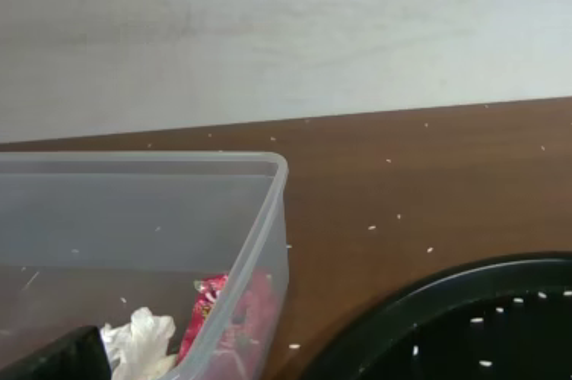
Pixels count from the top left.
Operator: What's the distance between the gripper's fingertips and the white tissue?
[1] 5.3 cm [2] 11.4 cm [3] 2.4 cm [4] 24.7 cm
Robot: 4
